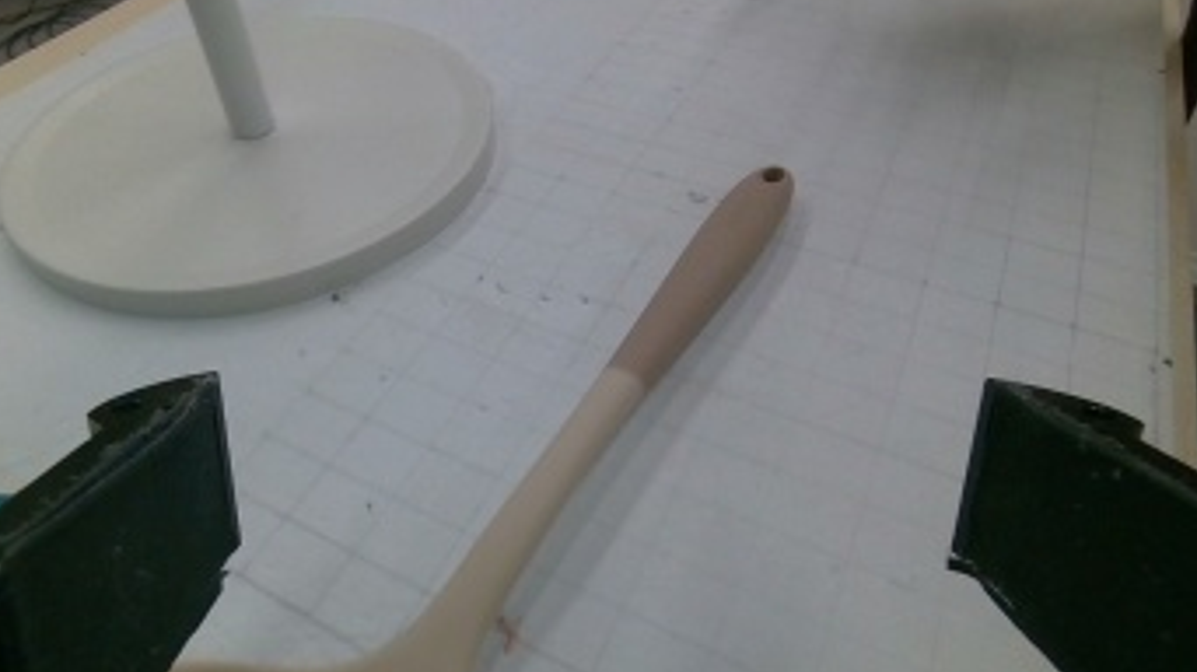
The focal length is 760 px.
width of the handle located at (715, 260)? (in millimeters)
~20 mm
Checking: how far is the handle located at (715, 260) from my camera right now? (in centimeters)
~26 cm
